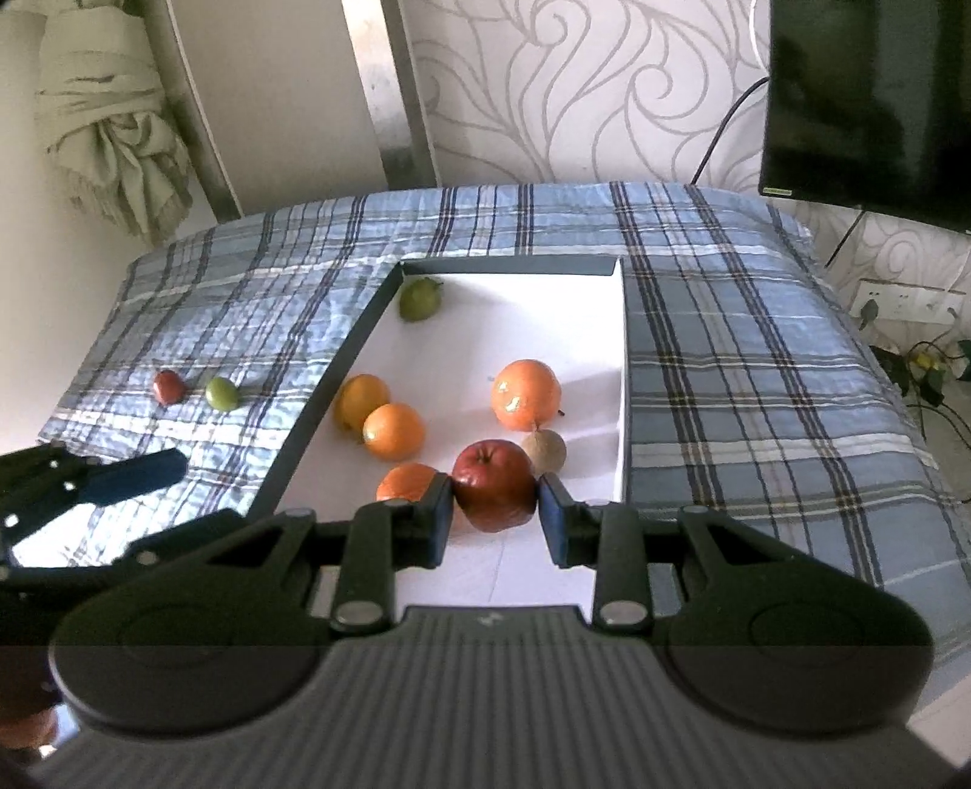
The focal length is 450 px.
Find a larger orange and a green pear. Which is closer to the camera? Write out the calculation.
Larger orange: pixel (525, 395), depth ≈ 23.3 cm
Green pear: pixel (419, 299), depth ≈ 33.8 cm
Comparison: 23.3 < 33.8
Answer: larger orange
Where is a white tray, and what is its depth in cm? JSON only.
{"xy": [547, 316], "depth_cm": 32.1}
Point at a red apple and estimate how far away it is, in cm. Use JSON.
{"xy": [495, 486], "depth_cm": 13.4}
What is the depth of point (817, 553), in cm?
17.1
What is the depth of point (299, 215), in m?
0.492
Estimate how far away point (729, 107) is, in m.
0.470
